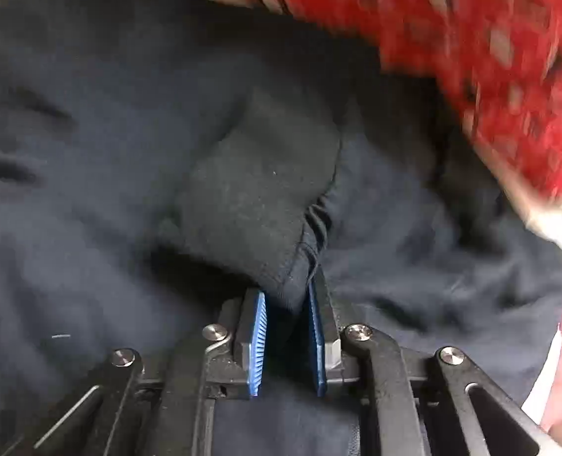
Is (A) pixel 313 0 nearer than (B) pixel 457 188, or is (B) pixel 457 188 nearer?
(B) pixel 457 188

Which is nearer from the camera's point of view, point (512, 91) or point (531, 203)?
point (512, 91)

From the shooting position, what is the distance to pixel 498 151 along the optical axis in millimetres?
319

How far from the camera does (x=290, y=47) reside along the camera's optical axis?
159mm

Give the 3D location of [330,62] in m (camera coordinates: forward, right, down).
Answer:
(0.168, 0.031, -0.103)

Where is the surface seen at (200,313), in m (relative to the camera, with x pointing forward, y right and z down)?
(0.123, -0.034, 0.037)

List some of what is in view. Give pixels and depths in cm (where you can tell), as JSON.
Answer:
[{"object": "dark navy garment", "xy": [113, 149], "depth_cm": 12.3}, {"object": "ribbed cuff", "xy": [262, 189]}]

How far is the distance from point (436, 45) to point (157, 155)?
263 mm

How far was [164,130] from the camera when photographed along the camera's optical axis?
13.2 centimetres

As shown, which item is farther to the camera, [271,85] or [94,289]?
[271,85]

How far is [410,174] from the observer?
178mm

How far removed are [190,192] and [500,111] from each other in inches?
13.46

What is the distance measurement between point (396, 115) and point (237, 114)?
10.9 cm

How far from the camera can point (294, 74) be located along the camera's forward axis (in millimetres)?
155

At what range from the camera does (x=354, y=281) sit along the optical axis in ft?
0.508

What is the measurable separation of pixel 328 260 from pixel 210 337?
8.2cm

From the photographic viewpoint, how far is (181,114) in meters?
0.135

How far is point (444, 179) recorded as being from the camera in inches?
7.37
